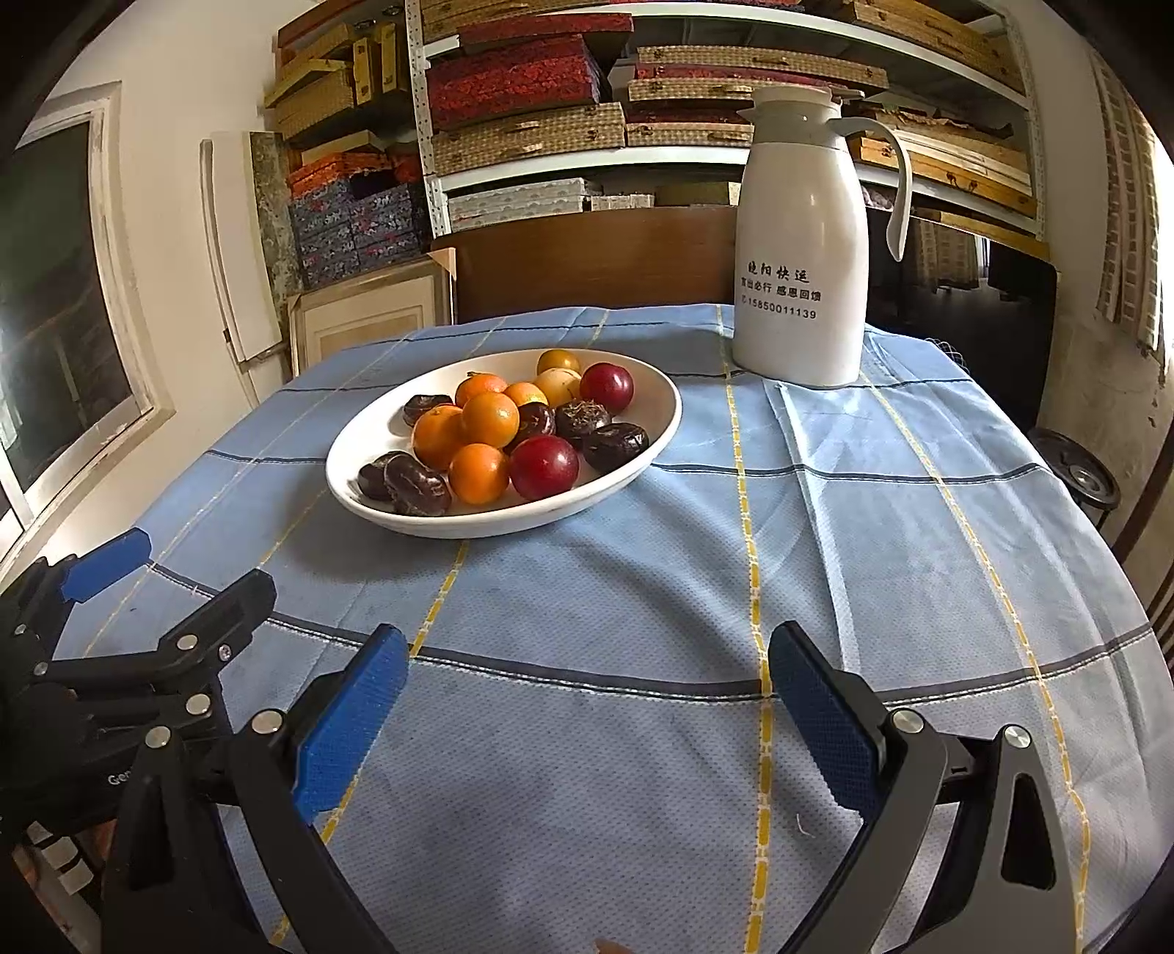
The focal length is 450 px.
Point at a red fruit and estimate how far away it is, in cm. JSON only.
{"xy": [544, 465], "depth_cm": 23.9}
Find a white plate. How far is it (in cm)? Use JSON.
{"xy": [376, 432], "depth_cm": 33.8}
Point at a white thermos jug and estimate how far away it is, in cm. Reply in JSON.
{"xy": [800, 256], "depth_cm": 31.8}
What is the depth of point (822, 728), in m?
0.08
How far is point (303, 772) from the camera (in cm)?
5.7
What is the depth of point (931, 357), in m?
0.40
